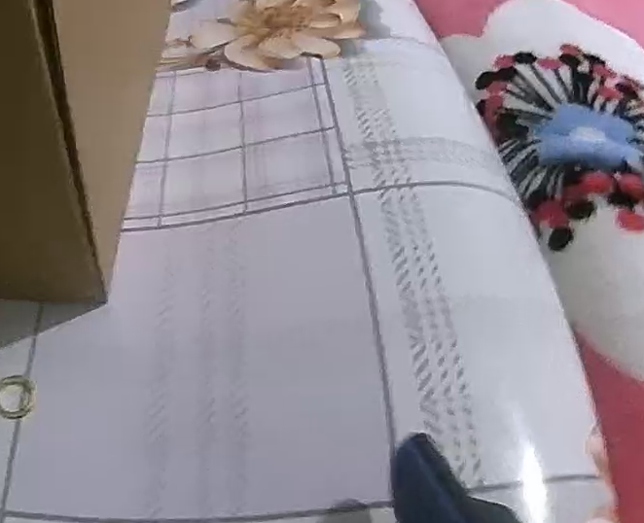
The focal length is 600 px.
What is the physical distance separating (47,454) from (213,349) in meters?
0.054

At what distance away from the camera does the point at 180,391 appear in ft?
0.501

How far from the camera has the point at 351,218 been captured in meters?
0.185

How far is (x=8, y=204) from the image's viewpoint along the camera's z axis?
0.134m

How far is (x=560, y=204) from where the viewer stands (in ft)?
0.680

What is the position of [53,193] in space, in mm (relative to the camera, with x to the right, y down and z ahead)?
(-64, -17, 133)

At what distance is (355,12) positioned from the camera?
0.269m

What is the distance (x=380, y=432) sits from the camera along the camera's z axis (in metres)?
0.140

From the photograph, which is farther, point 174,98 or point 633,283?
point 174,98

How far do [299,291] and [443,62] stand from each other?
14.3 cm

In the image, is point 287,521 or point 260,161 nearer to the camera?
point 287,521

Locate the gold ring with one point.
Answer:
(13,397)

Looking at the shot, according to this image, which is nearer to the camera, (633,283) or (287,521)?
(287,521)

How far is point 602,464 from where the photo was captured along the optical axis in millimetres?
140

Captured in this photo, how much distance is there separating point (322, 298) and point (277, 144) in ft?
0.231

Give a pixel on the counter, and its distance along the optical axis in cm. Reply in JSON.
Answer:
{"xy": [244, 331], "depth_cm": 16.3}

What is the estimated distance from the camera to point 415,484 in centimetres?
10.8

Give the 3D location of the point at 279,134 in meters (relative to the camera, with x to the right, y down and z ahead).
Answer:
(-0.014, -0.046, 0.215)
